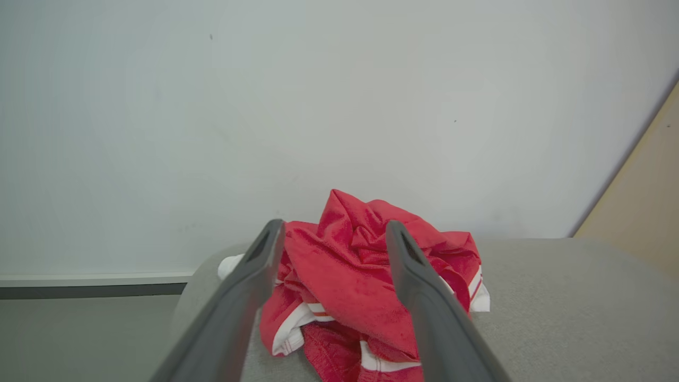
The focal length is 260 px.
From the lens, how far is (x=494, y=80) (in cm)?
58.8

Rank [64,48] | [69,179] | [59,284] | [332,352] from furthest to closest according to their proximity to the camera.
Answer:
1. [59,284]
2. [69,179]
3. [64,48]
4. [332,352]

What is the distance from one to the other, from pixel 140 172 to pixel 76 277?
1.036ft

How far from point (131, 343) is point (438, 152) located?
0.832 meters

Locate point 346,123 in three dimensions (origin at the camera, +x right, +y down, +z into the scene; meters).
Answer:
(0.018, -0.191, 0.556)

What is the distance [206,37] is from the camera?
423mm

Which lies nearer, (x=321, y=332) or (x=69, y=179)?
(x=321, y=332)

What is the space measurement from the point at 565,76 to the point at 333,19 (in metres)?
0.608

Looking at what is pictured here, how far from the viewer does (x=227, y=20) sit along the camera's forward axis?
418 millimetres

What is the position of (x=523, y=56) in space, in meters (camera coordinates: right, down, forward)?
(0.426, -0.358, 0.573)

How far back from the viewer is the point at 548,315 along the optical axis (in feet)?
1.054

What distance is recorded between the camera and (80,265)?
1.830 ft

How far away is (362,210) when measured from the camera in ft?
0.867

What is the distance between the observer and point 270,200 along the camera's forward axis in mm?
602

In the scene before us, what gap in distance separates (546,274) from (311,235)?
0.412 metres

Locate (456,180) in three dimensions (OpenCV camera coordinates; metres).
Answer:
(0.327, -0.087, 0.709)

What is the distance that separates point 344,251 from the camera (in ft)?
0.767

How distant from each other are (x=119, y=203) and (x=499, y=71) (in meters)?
0.874

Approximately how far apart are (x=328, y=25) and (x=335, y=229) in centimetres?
41.1

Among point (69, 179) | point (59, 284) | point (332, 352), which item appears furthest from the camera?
point (59, 284)

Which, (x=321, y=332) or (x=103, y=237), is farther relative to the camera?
(x=103, y=237)

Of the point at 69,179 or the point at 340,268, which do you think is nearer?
the point at 340,268

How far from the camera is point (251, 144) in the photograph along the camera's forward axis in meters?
0.528
